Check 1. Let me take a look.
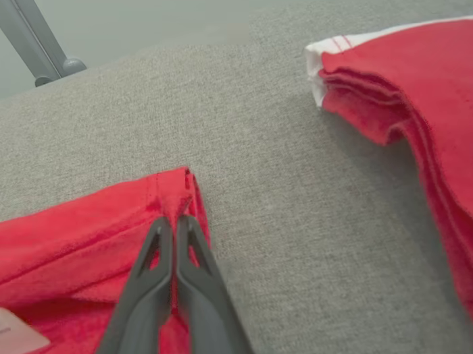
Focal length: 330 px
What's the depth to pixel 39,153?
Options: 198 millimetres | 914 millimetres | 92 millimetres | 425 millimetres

198 millimetres

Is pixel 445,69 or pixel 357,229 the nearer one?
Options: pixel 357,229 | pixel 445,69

pixel 445,69

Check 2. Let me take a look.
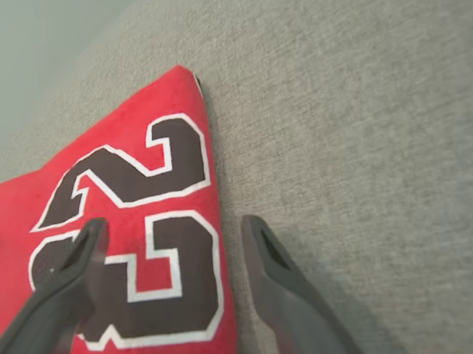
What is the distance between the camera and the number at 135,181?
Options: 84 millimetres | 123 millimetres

123 millimetres

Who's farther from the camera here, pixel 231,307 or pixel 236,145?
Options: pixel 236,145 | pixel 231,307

pixel 236,145

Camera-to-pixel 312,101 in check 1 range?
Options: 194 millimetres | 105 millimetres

194 millimetres

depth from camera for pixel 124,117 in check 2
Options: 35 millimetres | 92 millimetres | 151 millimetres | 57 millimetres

151 millimetres

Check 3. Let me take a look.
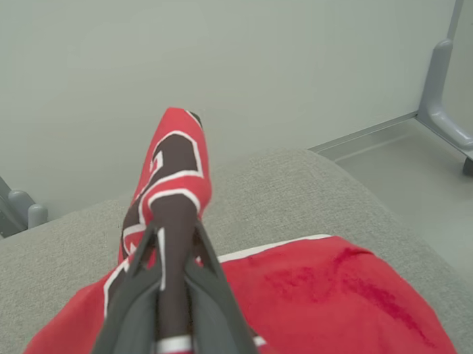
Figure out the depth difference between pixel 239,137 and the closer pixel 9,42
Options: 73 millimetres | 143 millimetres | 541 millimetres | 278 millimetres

278 millimetres

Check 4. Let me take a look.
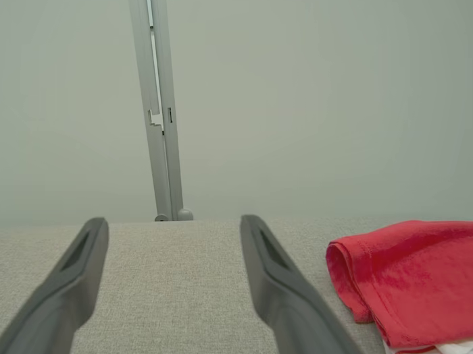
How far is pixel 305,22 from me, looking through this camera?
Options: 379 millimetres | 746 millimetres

746 millimetres

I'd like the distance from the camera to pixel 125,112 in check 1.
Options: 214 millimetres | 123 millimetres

214 millimetres

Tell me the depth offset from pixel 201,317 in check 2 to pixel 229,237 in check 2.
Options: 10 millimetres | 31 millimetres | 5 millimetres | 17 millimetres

31 millimetres

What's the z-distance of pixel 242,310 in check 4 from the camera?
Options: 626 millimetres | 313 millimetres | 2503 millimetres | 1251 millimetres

313 millimetres

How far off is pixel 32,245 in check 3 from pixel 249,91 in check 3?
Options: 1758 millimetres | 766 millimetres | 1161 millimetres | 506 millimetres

506 millimetres

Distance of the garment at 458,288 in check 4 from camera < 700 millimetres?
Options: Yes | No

Yes

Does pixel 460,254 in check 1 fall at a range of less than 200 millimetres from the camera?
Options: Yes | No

Yes

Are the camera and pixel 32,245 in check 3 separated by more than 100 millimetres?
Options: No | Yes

Yes

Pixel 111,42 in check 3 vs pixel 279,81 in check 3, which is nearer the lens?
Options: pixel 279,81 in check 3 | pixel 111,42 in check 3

pixel 111,42 in check 3

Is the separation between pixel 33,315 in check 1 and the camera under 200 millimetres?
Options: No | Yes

Yes

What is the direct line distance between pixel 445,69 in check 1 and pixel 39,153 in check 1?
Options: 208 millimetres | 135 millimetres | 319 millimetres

208 millimetres

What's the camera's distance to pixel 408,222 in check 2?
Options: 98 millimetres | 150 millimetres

98 millimetres

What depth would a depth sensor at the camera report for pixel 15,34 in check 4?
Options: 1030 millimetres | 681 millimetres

681 millimetres

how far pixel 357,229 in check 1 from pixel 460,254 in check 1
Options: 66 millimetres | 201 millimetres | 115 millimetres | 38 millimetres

38 millimetres

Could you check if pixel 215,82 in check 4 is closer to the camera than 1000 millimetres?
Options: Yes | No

Yes

